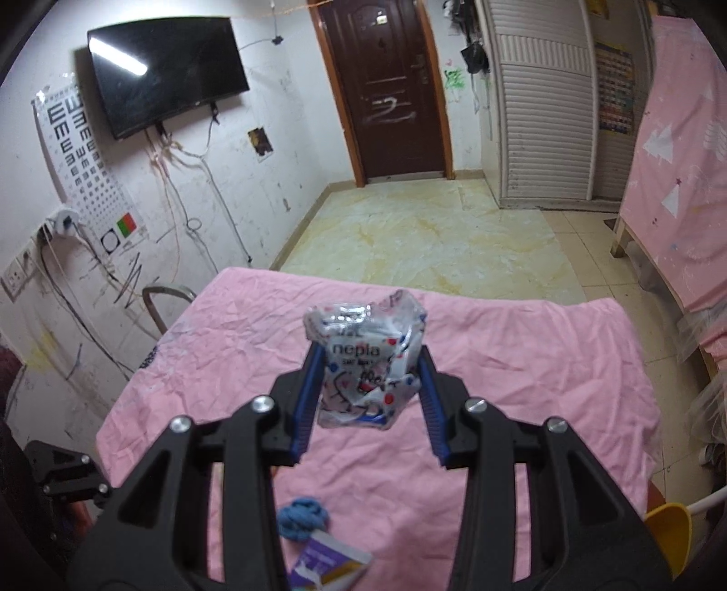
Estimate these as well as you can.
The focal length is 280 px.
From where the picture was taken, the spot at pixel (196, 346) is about 31cm away.
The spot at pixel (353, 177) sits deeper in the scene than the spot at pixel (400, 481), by 236cm.
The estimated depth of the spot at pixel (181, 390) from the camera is 26cm.
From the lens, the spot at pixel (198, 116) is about 100cm away.
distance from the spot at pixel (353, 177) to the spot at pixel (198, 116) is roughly 169cm
